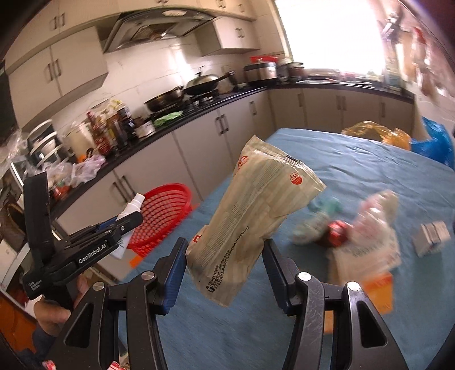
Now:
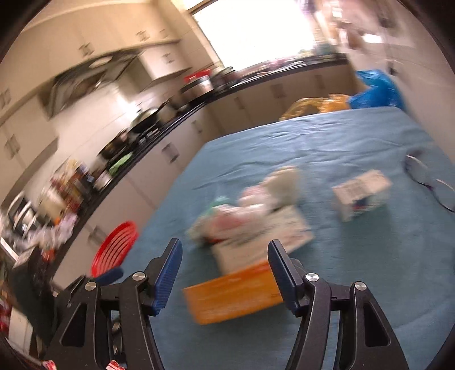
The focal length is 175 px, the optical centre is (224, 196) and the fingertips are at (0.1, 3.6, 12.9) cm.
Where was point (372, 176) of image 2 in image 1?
[441, 225]
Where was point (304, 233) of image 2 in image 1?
[397, 257]
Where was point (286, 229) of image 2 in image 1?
[389, 249]
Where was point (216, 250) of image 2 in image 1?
[336, 254]
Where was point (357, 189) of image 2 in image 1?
[433, 232]
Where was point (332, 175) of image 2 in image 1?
[410, 211]
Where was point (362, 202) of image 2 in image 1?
[434, 245]
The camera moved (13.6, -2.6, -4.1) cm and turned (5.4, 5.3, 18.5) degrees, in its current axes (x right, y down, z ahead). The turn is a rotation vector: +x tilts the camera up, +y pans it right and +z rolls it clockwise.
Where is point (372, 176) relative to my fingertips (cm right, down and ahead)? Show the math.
In image 1: (441, 225)
Lens distortion: too large to triangulate
Depth by eye: about 16.6 cm
Right of the camera: about 19.5 cm
Down from the camera: about -2.7 cm
Offset = (right, down, depth) - fingertips = (19.5, -2.7, 16.6) - (0.1, 3.6, 12.9) = (19.4, -6.3, 3.7) cm
Would closing now pinch that exact spot? no
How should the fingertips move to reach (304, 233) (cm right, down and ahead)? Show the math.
In image 1: (397, 257)
Lens distortion: too large to triangulate
Depth by eye: about 18.8 cm
Right of the camera: about 9.5 cm
Down from the camera: about 4.4 cm
Offset = (right, down, depth) - fingertips = (9.5, 4.4, 18.8) - (0.1, 3.6, 12.9) = (9.4, 0.8, 5.9) cm
Would closing now pinch that exact spot? no
